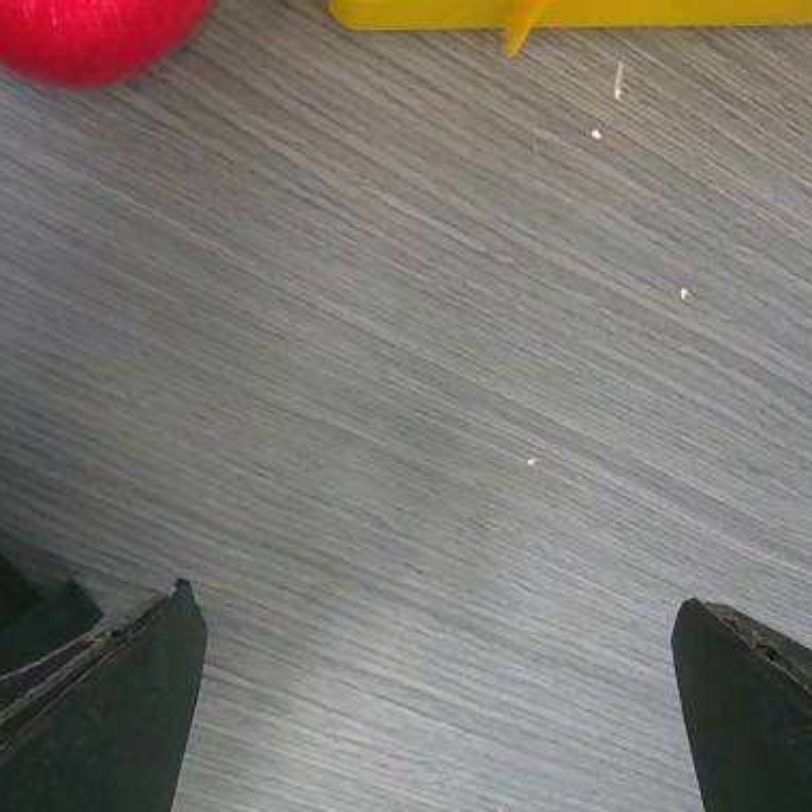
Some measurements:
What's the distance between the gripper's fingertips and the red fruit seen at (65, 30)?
Around 15.1 centimeters
